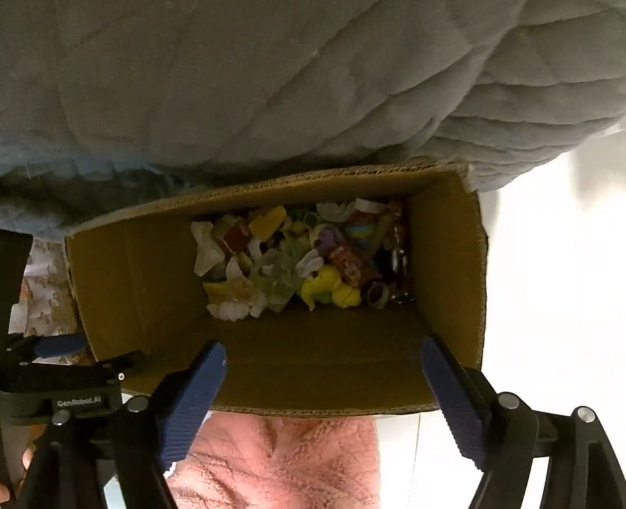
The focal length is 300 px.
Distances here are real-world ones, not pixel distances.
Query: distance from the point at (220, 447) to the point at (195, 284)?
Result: approx. 27.9 cm
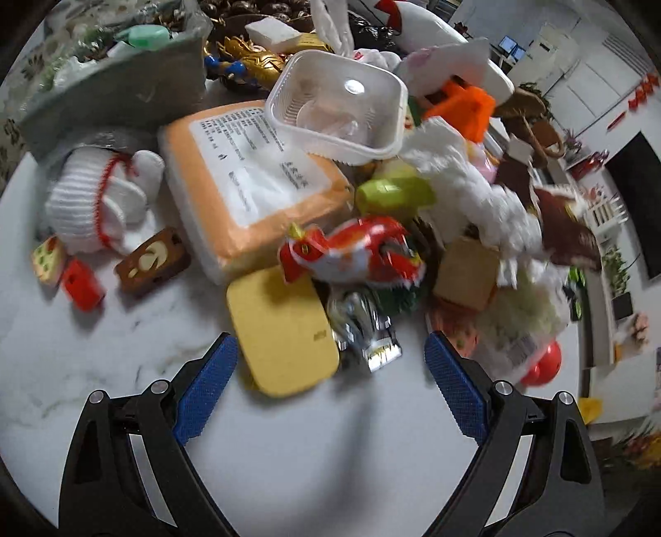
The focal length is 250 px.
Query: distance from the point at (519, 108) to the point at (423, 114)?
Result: approx. 28.6 cm
